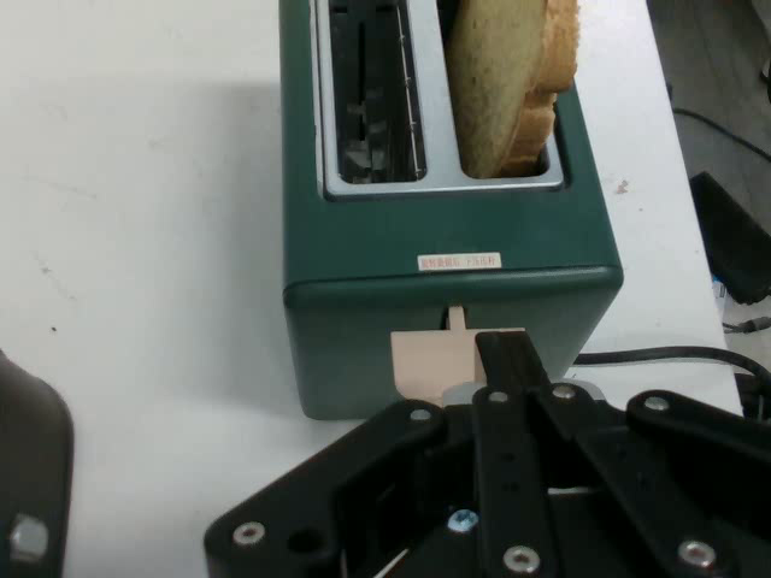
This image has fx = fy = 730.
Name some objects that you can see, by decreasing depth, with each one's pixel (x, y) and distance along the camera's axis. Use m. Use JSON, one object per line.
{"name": "bread slice", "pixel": [508, 60], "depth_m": 0.290}
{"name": "green toaster", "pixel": [386, 229], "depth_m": 0.267}

